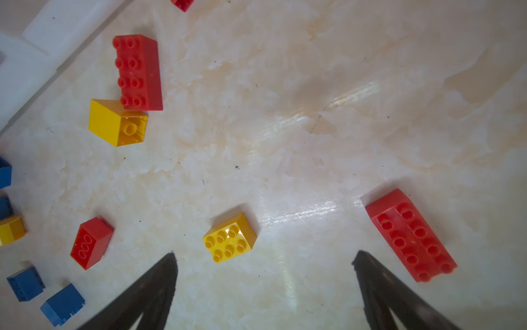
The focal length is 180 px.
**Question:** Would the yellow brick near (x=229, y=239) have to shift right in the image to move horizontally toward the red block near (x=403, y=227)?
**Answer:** yes

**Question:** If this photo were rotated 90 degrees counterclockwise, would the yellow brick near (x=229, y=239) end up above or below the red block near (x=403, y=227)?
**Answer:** below

